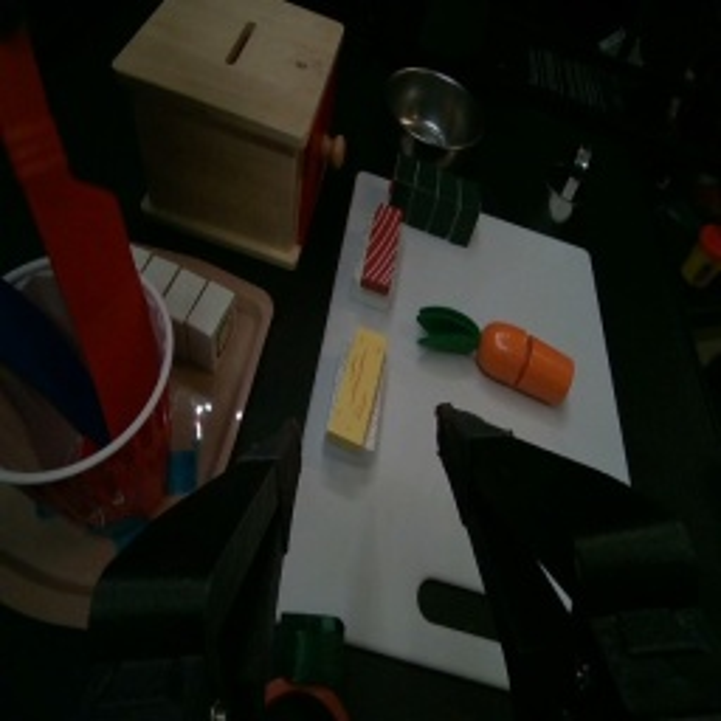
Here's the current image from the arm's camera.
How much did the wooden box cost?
The photo can't show its price.
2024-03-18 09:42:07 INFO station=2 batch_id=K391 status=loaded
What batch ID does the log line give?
K391
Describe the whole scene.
A white board with a handle slot lies on a dark surface, holding a toy carrot and several colored blocks. To its left are a wooden box with a slot in the top and a tray holding pale blocks and a cup with red and blue items in it. A small metal bowl sits beyond the board, and black gripper fingers reach in from the bottom.
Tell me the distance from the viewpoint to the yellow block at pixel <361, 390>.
319 millimeters
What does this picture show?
A dimly lit view past two black gripper fingers shows toy food on a white board, with a wooden box and a cup of colorful items nearby.
